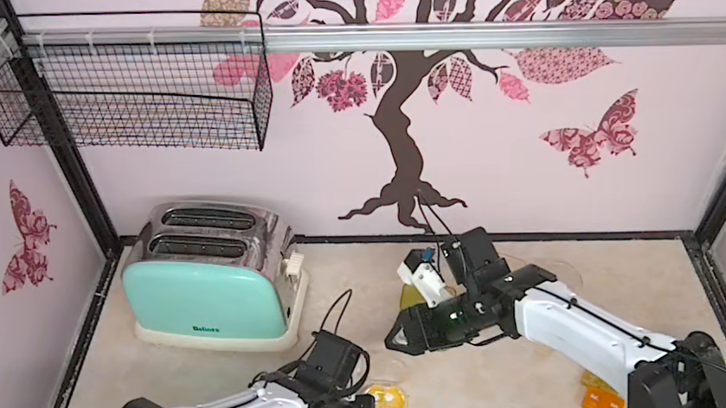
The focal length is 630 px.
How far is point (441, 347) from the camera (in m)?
0.86
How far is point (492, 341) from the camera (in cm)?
84.2
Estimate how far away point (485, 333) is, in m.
1.10
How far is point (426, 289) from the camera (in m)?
0.88
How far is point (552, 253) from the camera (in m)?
1.24
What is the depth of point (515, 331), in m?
0.73
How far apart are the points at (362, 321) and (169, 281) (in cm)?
33.0
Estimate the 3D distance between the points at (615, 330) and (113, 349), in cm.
82.3
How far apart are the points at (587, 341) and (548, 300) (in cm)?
7.7
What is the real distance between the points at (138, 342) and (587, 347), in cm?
76.1
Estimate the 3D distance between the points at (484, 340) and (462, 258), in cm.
12.0
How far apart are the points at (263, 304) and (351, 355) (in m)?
0.24
